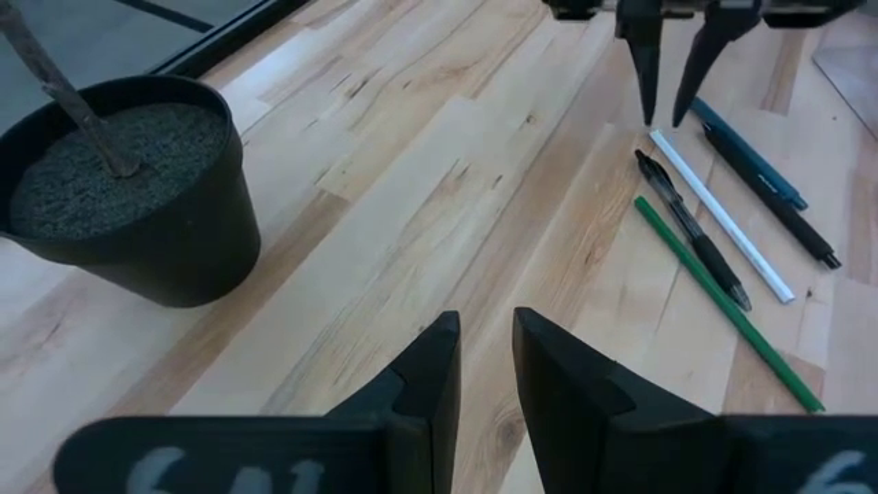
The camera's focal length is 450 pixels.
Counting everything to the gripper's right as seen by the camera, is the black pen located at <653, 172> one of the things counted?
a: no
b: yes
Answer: b: yes
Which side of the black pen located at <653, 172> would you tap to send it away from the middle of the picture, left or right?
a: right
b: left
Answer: b: left
